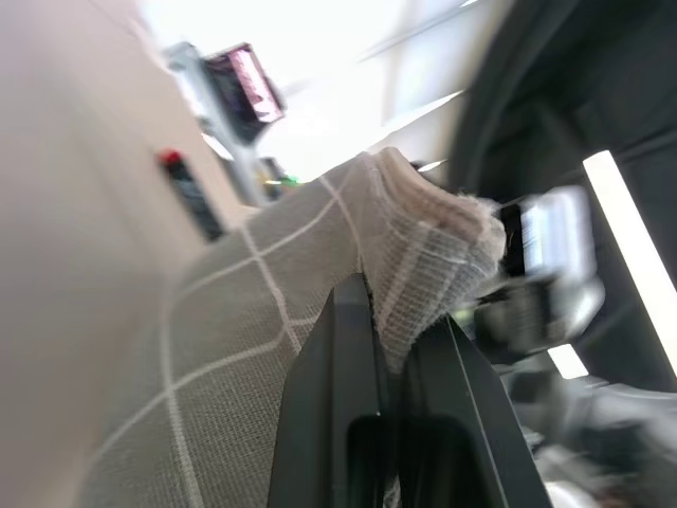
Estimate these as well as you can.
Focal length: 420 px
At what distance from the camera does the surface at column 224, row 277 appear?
About 14.6 centimetres.
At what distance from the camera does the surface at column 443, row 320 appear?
About 7.2 centimetres.
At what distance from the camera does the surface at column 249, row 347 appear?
About 10.8 centimetres.
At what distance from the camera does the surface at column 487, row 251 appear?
About 6.6 centimetres.
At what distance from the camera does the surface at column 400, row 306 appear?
About 6.8 centimetres.
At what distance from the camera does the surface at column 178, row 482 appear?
About 9.0 centimetres.
